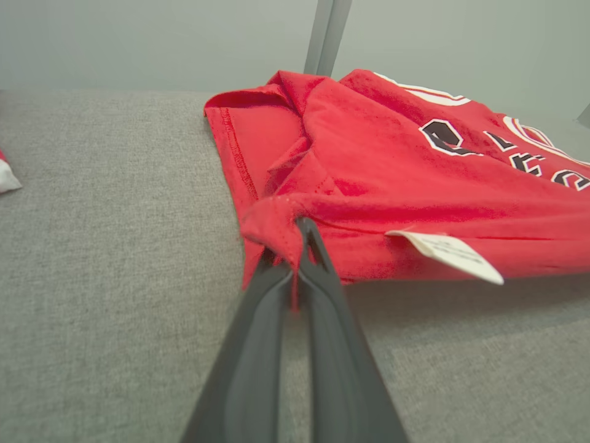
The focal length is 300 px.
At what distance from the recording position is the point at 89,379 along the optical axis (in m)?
0.11

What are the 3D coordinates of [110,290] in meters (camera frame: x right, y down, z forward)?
(-0.082, 0.031, 0.132)

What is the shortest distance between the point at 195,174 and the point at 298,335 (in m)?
0.12

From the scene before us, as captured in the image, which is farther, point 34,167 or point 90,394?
point 34,167

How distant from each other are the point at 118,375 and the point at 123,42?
0.53 meters

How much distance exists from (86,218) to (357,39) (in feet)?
2.17

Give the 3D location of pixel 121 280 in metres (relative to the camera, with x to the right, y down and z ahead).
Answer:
(-0.080, 0.027, 0.135)

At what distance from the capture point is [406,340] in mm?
148

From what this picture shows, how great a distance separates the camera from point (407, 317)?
0.16 metres

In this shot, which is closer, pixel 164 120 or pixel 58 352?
pixel 58 352

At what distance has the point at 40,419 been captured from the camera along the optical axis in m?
0.10

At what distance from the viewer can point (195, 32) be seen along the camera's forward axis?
49.4 cm

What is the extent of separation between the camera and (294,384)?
12.3 centimetres

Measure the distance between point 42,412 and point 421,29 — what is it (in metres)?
0.83

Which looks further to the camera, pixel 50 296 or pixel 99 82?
pixel 99 82

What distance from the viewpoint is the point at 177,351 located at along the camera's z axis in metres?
0.12

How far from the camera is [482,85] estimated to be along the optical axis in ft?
2.49
